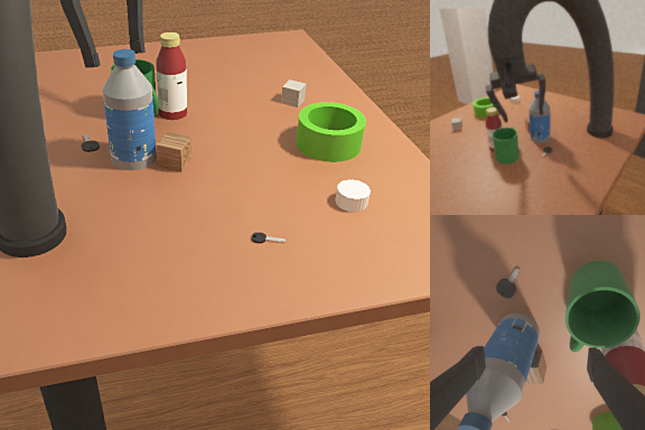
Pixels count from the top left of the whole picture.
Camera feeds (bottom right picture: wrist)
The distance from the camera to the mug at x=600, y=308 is 27cm.
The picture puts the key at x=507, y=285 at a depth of 28cm.
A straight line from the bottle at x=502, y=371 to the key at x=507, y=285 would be 13cm long.
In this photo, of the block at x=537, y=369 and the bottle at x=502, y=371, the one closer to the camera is the bottle.
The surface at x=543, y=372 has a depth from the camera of 34cm.
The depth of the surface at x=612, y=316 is 24cm.
